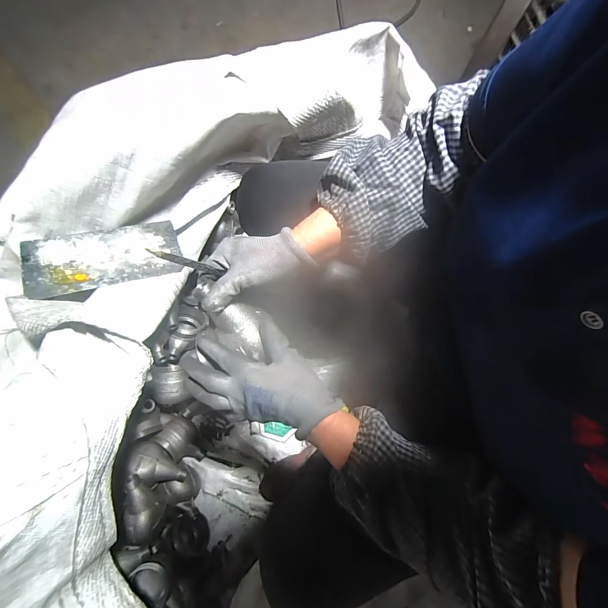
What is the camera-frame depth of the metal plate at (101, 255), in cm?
52.7
